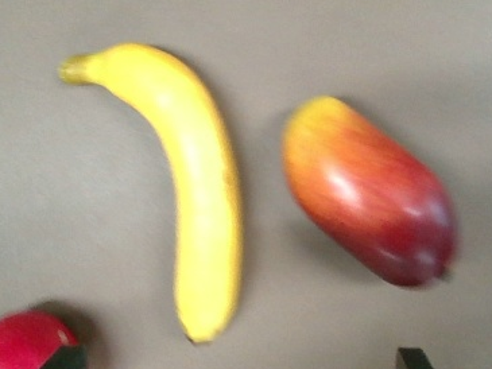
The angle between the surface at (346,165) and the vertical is 74 deg.
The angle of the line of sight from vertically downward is 8 deg.
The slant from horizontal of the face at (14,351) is 54 deg.
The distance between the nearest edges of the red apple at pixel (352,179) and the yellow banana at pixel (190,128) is 1.1 inches.
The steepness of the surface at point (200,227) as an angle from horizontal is 5 deg.
